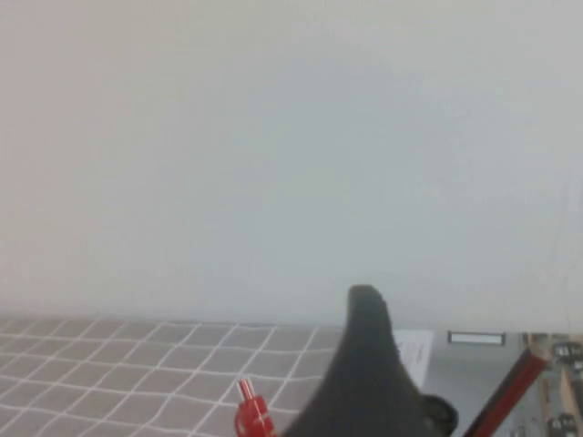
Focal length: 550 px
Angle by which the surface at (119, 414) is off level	0°
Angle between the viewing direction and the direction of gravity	71°
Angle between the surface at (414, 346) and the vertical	84°
